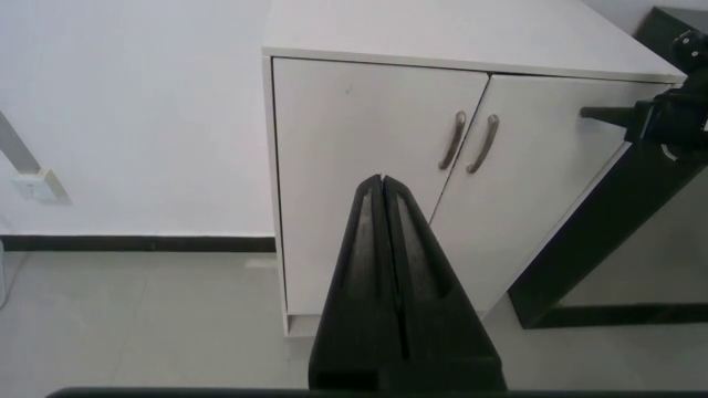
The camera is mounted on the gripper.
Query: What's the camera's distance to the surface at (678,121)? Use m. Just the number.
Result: 0.378
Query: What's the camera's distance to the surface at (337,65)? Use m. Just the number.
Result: 0.363
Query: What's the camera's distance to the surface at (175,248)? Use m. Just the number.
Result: 0.983
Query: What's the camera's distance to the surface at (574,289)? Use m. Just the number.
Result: 0.801
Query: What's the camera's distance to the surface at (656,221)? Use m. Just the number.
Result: 0.640
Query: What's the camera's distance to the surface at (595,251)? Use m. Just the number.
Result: 0.728
